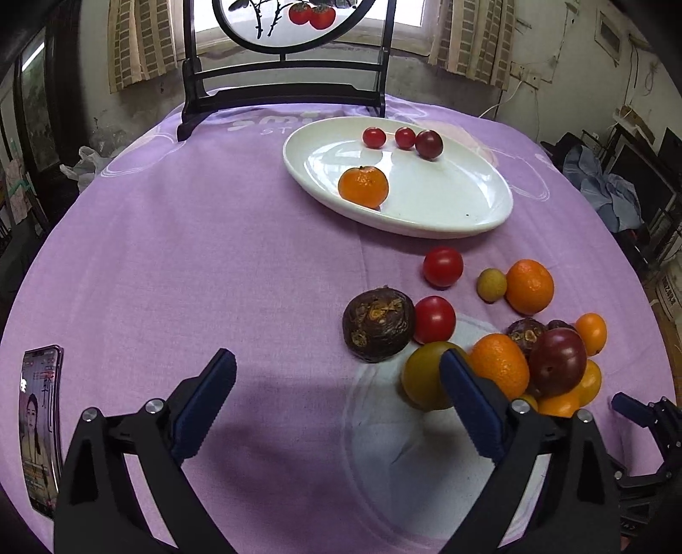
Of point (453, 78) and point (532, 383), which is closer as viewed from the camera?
point (532, 383)

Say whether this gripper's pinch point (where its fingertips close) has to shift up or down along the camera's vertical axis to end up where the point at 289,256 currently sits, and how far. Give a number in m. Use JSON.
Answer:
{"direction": "up", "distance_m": 0.053}

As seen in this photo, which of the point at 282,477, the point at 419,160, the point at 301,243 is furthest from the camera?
the point at 419,160

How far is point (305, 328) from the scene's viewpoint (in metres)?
0.16

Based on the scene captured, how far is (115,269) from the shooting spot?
173 millimetres

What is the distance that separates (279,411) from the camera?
0.13 meters

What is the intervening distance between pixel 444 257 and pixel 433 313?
0.05 m

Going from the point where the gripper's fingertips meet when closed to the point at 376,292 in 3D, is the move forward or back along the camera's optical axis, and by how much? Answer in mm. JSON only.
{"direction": "forward", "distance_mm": 25}

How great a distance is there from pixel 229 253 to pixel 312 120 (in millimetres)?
297

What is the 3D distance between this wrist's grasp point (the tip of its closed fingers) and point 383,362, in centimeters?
3.9

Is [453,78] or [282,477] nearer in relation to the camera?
[282,477]

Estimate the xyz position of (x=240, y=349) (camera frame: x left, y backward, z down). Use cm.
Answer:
(6.0, -15.0, 4.3)

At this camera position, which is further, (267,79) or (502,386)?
(267,79)

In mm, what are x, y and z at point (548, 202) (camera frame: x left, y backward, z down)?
(-324, -292, -120)

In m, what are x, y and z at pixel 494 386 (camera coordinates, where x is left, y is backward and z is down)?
(-0.058, -0.079, 0.039)

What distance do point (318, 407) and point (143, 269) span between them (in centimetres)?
17.7

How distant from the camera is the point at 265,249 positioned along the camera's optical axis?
7.83 inches

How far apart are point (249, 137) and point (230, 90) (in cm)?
16.4

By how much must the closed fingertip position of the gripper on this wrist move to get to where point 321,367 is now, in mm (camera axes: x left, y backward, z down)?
(9, -18, 16)

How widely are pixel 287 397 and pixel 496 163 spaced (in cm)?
43.3

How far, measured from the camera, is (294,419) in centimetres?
12.8

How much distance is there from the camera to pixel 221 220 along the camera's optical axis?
21.5cm

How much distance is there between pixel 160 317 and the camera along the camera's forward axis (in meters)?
0.15

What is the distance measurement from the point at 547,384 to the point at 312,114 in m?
0.47

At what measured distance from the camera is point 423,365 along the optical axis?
0.12m

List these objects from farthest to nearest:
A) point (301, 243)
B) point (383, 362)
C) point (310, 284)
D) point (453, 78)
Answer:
point (453, 78) → point (301, 243) → point (310, 284) → point (383, 362)

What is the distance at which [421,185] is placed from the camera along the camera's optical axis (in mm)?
269
